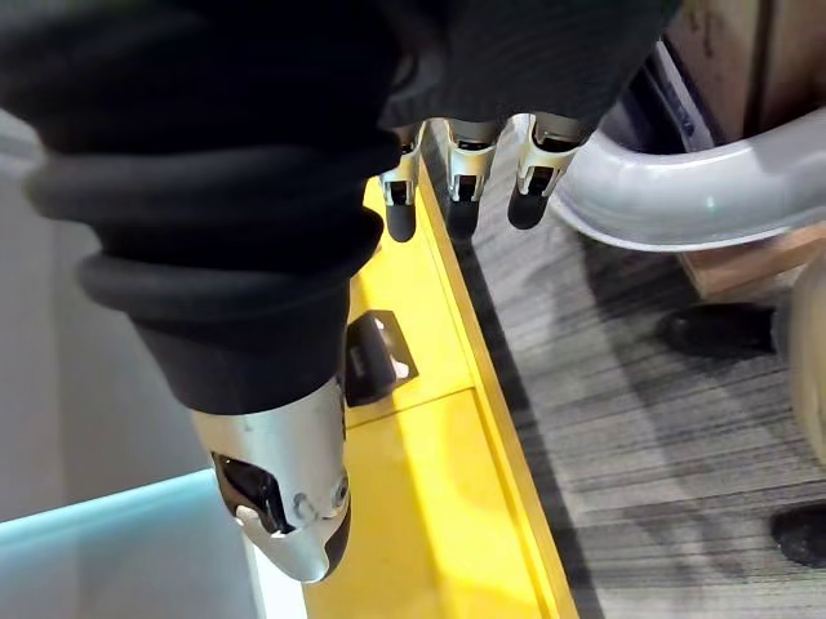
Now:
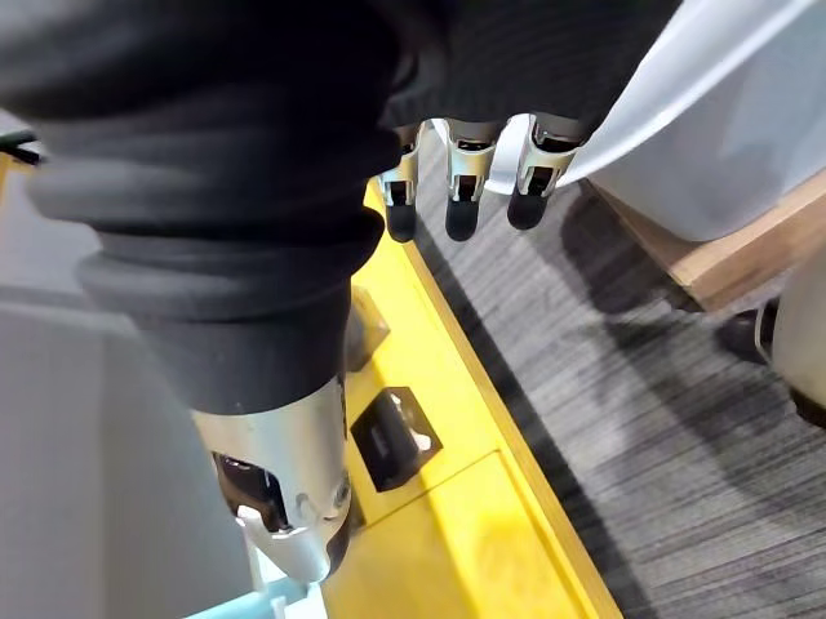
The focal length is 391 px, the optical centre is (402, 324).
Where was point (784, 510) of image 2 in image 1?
[712, 471]
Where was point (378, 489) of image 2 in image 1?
[350, 405]
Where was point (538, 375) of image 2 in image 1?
[520, 315]
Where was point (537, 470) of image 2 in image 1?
[505, 409]
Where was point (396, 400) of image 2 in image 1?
[380, 325]
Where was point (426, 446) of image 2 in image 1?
[403, 374]
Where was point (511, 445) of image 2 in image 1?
[486, 385]
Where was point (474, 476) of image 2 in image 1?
[446, 407]
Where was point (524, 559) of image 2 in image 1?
[480, 485]
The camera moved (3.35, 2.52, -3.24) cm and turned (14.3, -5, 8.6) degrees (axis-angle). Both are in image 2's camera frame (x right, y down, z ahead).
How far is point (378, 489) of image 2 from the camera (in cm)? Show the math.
In image 1: (350, 405)
Lens distortion: small
Without the rotation = (350, 405) rotated by (-14.3, 5, -8.6) degrees = (403, 519)
Shift in y = 519 - 489 = 30 px
Pixels from centre = 519 - 324 = 195 px
Depth = (focal length * move down - pixels from centre * move ahead) / shift = (391 * 2.52 - 195 * (-3.24)) / 30 = (985.32 - (-631.8)) / 30 = 1617.12 / 30 = 53.9 cm
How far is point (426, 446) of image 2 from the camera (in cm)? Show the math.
In image 1: (403, 374)
Lens distortion: small
Without the rotation = (403, 374) rotated by (-14.3, 5, -8.6) degrees = (454, 475)
Shift in y = 475 - 446 = 29 px
Pixels from centre = 475 - 324 = 151 px
Depth = (focal length * move down - pixels from centre * move ahead) / shift = (391 * 2.52 - 151 * (-3.24)) / 29 = (985.32 - (-489.24)) / 29 = 1474.56 / 29 = 50.8 cm
